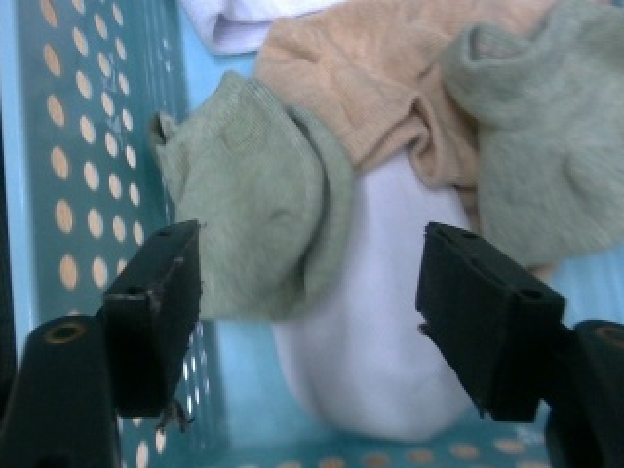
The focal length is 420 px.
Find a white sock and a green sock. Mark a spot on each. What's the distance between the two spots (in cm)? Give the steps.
White sock: at (373, 330), depth ~ 14.6 cm
Green sock: at (266, 213), depth ~ 13.5 cm
Gap across the image ~ 5.4 cm
Depth gap = 14.6 - 13.5 = 1.1 cm
Straight-line distance = sqrt(gap across the image**2 + depth gap**2) = sqrt(5.4**2 + 1.1**2) = 5.5 cm
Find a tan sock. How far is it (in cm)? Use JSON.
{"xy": [363, 67], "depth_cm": 16.6}
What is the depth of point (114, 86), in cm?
15.6
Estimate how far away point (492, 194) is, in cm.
14.2
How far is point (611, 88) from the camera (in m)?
0.139
